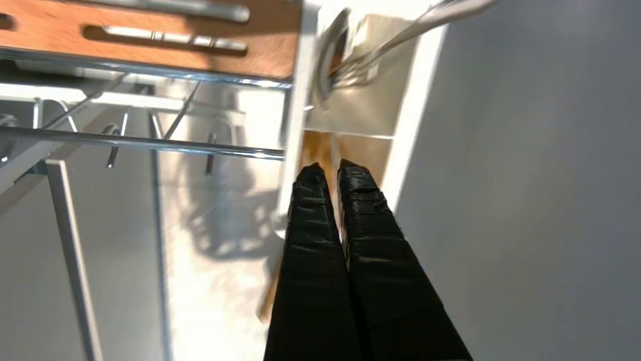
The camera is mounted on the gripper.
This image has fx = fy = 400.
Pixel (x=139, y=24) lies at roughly 0.199 m from the camera.
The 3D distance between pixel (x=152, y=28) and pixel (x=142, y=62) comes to 0.021 m.
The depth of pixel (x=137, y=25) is 0.199 m.
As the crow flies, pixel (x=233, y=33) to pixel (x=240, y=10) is 0.012 m.
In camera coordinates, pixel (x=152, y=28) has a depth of 0.200 m.
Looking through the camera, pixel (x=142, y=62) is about 0.212 m away.
